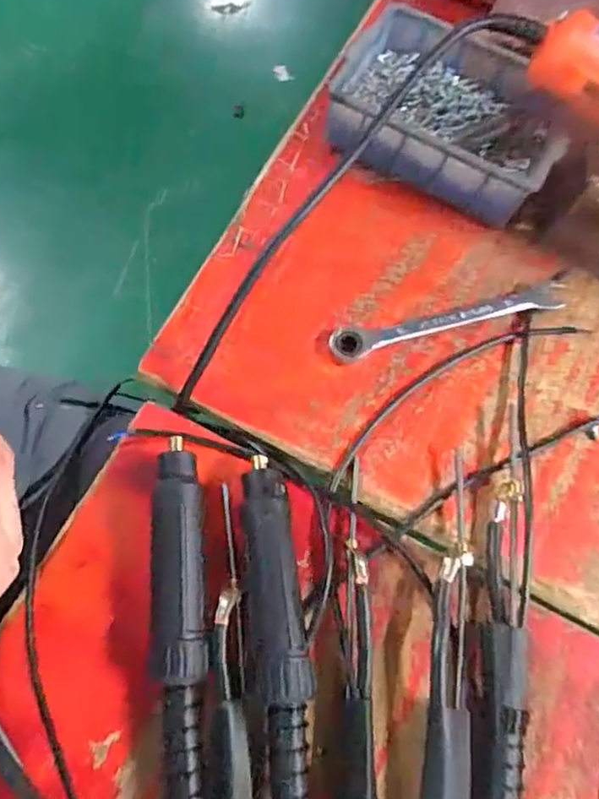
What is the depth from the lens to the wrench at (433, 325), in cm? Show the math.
Edge pixels: (328, 349), (562, 297)
Real size across the line of sight ≈ 14.9 cm
Size in pixels = √((562 − 328)² + (349 − 297)²) = 240 px
Focal length ≈ 640 px
Distance from the camera = focal length × real size / size in pixels = 640 × 14.9 / 240 = 39.7 cm
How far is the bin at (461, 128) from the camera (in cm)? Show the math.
Edge pixels: (345, 57), (560, 158)
Real size across the line of sight ≈ 16.2 cm
Size in pixels = √((560 − 345)² + (158 − 57)²) = 238 px
Distance from the camera = focal length × real size / size in pixels = 640 × 16.2 / 238 = 43.6 cm
